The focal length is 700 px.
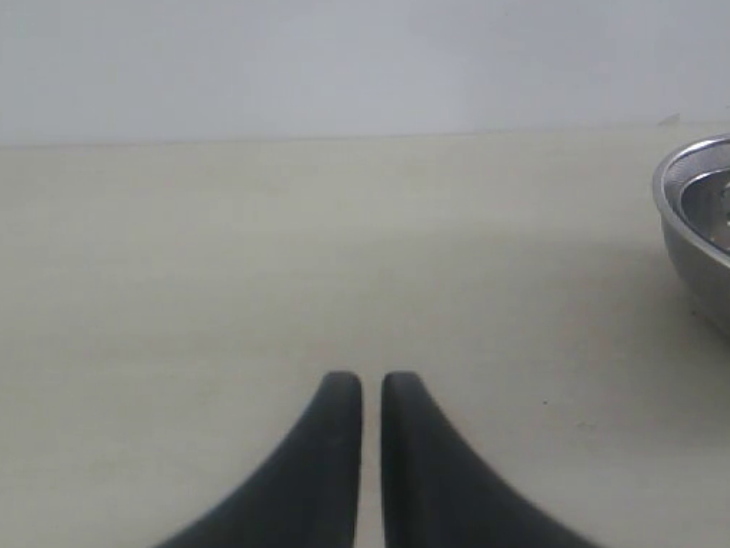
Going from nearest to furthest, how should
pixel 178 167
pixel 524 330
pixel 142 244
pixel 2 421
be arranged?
pixel 2 421
pixel 524 330
pixel 142 244
pixel 178 167

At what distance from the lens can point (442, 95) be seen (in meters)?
0.661

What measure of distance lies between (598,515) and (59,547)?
0.787 ft

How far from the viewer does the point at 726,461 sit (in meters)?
0.350

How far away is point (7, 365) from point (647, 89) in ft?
1.945

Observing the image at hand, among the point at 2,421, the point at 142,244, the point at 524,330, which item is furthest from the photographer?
the point at 142,244

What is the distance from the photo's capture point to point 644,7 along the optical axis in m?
0.630

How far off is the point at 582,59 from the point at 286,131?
286 millimetres

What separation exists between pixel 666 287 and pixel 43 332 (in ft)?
1.307

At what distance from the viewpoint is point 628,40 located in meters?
0.648

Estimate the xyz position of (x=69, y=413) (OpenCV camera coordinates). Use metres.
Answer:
(-0.156, 0.074, 0.380)

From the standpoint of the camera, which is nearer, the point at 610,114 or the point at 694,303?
the point at 694,303

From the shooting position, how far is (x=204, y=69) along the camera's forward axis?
0.625 meters

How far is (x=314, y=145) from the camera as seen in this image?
26.11 inches

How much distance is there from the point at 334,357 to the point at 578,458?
0.145 meters

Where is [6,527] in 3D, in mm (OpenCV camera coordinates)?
(-160, 113, 324)

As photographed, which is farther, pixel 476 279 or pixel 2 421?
pixel 476 279

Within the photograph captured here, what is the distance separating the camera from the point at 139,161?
0.634 meters

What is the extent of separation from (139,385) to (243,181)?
0.818 feet

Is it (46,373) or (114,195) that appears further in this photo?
(114,195)

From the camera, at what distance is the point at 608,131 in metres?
0.691

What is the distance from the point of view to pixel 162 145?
66.2 centimetres

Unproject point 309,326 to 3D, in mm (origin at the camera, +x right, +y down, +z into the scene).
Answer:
(-35, 33, 440)
